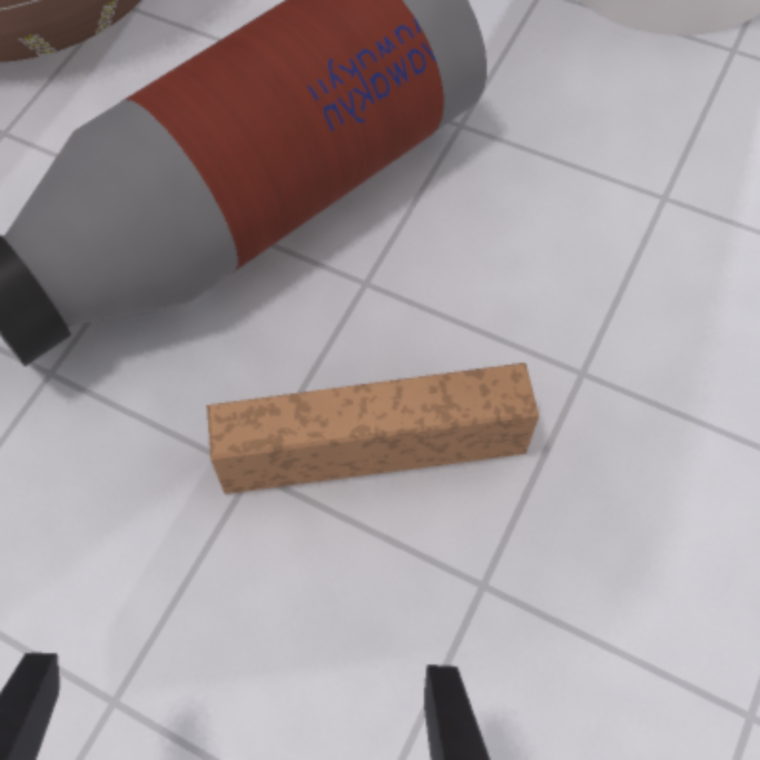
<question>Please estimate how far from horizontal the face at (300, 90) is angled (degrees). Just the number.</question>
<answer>30</answer>
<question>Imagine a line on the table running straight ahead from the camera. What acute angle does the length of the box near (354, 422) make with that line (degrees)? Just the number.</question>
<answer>81</answer>
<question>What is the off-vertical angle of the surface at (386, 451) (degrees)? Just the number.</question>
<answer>0</answer>
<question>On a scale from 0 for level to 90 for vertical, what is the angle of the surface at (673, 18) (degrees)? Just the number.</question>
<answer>88</answer>
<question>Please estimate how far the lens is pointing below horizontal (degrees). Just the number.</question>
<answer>62</answer>
